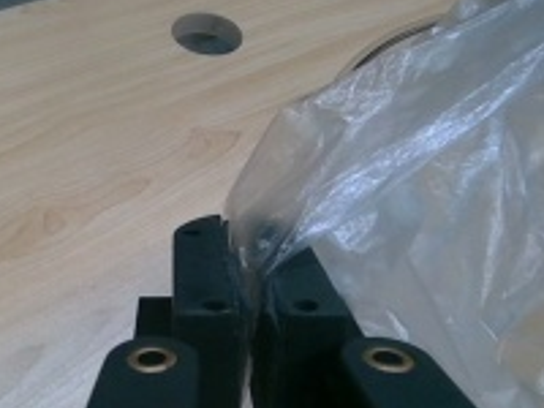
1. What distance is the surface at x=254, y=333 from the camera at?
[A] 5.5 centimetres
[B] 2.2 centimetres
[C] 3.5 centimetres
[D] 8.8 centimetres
[D]
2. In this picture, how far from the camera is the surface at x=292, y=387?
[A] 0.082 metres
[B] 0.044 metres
[A]
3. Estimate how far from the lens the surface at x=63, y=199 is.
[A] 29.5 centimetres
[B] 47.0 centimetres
[A]
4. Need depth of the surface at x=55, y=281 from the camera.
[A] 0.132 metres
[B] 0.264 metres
[B]
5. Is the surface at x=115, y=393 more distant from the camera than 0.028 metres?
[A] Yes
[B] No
[A]
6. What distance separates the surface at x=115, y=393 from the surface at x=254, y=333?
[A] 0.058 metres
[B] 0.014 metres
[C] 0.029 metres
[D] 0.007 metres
[C]
